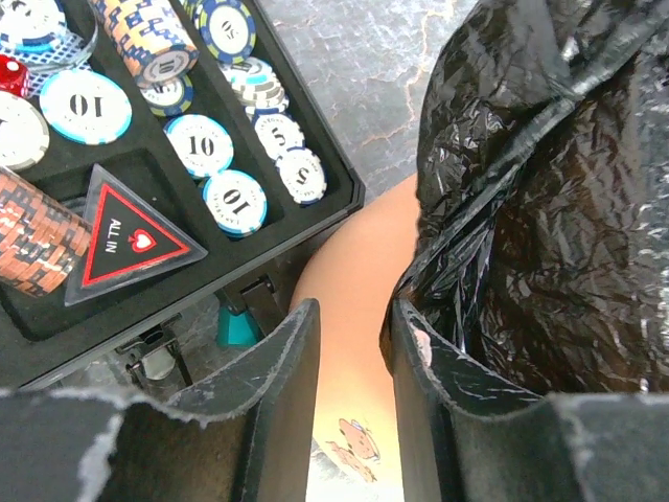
Identify whether the black trash bag @ (550,277) is left or right of the gripper in the image. right
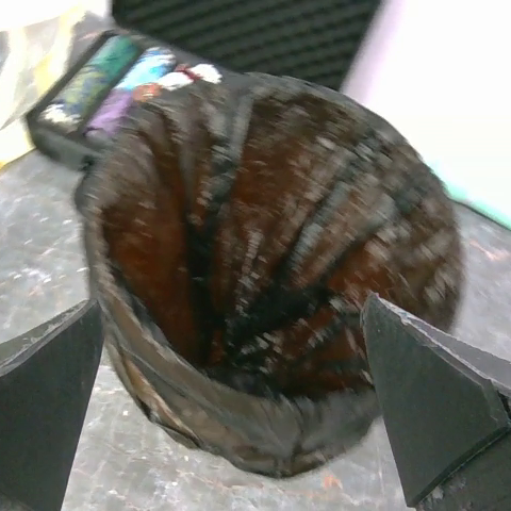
Identify whether the black trash bag @ (266,207) is left or right of the gripper in the image. right
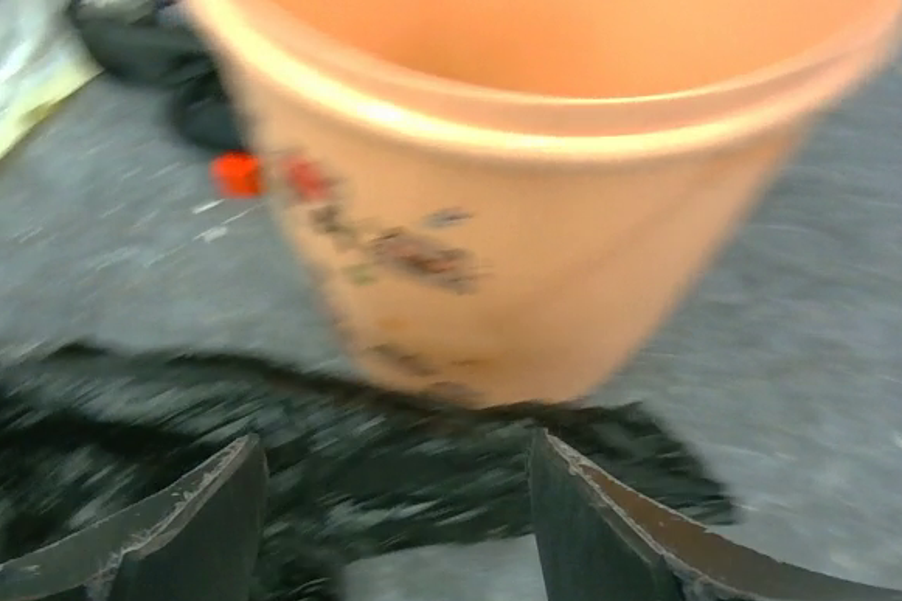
Identify whether the black trash bag @ (6,441) is left or right of the gripper in the image. left
